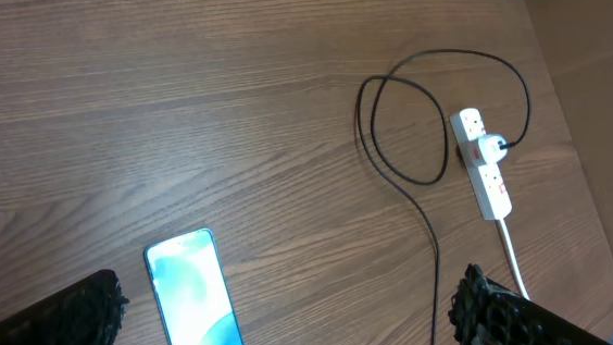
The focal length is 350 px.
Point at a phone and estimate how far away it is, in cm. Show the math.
Pixel: (198, 316)
Opposite edges: (160, 312), (227, 292)
Size in pixels = √((227 − 160)² + (312 − 292)²) = 70 px
True size ≈ 7.5 cm
Depth = focal length × true size / size in pixels = 350 × 7.5 / 70 = 37.5 cm
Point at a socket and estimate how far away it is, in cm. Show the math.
Pixel: (465, 121)
Opposite edges: (462, 110), (500, 219)
Size in pixels = √((500 − 462)² + (219 − 110)²) = 115 px
True size ≈ 20.9 cm
Depth = focal length × true size / size in pixels = 350 × 20.9 / 115 = 63.6 cm
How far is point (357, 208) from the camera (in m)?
0.53
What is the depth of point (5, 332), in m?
0.06
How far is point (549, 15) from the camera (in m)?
0.85
